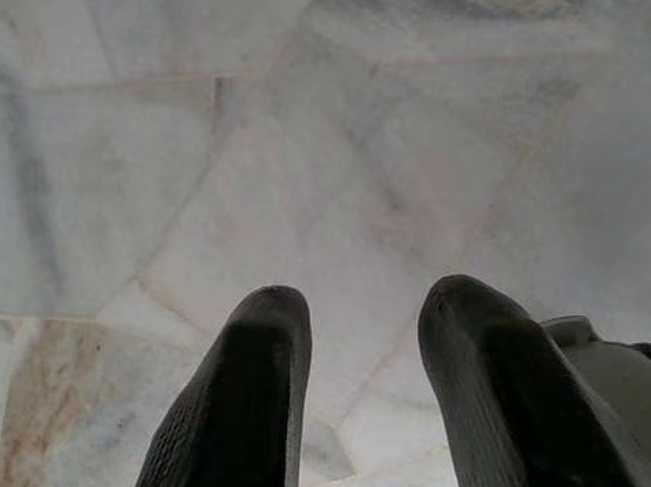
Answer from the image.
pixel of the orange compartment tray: Can't see any orange compartment tray
pixel of the pale marble floor: (295, 141)
